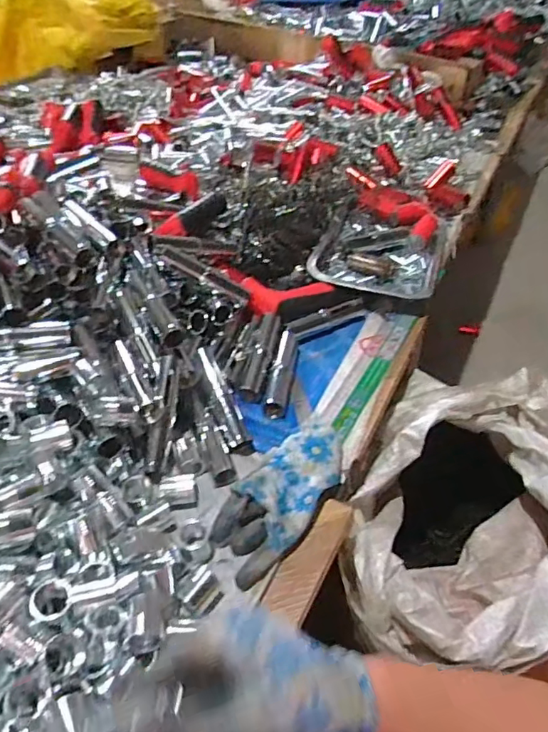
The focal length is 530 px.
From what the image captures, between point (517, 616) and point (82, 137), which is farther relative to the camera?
point (82, 137)

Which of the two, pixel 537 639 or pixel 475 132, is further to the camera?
pixel 475 132

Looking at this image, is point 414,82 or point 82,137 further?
point 414,82

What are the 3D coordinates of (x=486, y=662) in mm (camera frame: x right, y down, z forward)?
(204, 285, 497)

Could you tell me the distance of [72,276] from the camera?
2.131 feet

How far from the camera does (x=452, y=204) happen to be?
942 mm

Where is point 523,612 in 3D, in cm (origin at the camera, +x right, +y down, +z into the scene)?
(24.6, 24.3, 51.1)

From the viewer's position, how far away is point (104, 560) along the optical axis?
45.1 cm

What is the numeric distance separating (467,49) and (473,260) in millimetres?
661

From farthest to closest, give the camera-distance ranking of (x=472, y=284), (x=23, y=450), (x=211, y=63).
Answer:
(x=472, y=284) → (x=211, y=63) → (x=23, y=450)

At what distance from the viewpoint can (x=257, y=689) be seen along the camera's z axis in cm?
30.2

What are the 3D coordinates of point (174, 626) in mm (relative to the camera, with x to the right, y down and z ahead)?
(-82, 216, 431)

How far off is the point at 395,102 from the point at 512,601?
1029mm

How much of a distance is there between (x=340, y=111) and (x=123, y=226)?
605mm

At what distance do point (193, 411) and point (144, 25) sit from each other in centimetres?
119.8

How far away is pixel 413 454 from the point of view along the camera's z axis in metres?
0.619

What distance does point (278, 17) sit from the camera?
1.852m

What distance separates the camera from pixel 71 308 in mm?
686

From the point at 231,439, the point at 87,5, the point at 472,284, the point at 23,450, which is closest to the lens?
the point at 23,450

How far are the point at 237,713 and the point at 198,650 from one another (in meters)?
0.040

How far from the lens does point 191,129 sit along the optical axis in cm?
109.9

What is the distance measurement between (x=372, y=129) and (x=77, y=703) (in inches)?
41.70

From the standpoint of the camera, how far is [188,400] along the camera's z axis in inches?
23.90
